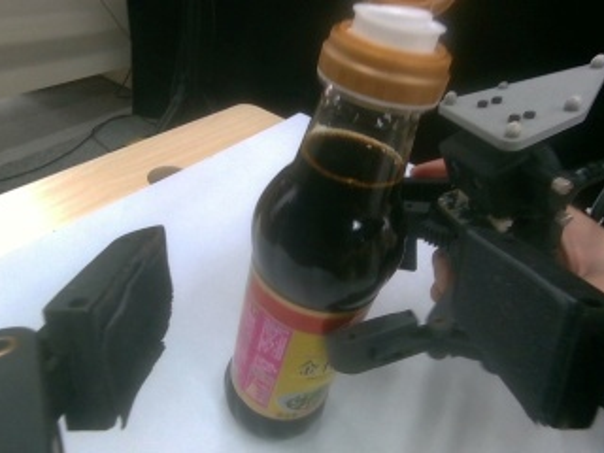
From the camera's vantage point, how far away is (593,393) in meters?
0.069

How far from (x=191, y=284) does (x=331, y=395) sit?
13.7 cm

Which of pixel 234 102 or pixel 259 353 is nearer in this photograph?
pixel 259 353

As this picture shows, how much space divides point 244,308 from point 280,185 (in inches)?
2.82

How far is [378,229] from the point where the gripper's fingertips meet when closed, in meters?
0.049

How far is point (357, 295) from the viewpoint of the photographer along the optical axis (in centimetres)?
16.4

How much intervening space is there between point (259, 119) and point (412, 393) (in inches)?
17.92

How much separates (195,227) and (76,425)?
317 mm

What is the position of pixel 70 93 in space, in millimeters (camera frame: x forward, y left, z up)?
(1860, 1098, 633)

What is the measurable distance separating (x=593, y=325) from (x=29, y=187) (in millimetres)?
470

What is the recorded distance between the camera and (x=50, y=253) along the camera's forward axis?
317mm

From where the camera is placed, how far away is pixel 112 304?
0.232ft

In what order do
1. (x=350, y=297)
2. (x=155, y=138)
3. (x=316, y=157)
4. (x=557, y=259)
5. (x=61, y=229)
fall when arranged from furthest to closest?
(x=155, y=138)
(x=61, y=229)
(x=557, y=259)
(x=350, y=297)
(x=316, y=157)

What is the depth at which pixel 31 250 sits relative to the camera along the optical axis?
31.5cm

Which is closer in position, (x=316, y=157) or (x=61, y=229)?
(x=316, y=157)

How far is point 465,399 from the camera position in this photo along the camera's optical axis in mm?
307

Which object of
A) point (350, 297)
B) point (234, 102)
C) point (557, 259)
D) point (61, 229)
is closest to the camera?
point (350, 297)

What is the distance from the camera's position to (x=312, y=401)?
223mm

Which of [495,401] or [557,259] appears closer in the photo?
[557,259]

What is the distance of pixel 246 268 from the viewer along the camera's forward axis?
0.354 m

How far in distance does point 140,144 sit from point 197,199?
15.5cm

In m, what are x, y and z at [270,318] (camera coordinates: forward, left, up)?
(0.179, 0.014, -0.040)

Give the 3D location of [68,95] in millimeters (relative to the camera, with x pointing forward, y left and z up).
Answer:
(1845, 1098, 619)

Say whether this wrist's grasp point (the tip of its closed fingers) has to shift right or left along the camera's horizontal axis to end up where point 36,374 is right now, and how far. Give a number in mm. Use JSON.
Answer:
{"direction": "left", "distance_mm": 39}

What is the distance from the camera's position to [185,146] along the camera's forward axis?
0.526 meters

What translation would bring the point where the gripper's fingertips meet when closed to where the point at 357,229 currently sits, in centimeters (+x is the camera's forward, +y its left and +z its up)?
(3.7, -1.9, 0.7)

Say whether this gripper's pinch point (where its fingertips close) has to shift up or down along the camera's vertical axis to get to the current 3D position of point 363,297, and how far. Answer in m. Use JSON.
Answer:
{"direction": "down", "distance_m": 0.021}
